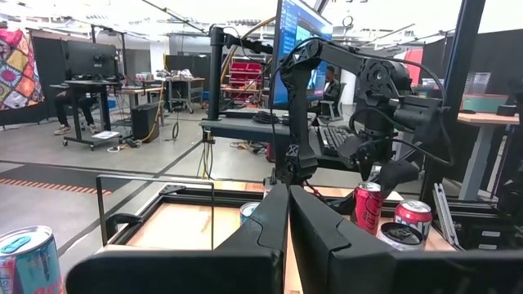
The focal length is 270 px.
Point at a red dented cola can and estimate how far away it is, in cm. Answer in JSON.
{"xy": [365, 212], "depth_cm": 59.1}
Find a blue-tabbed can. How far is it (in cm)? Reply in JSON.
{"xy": [29, 265], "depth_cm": 26.4}
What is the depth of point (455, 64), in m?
0.605
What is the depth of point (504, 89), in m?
2.332
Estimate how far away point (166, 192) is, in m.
0.760
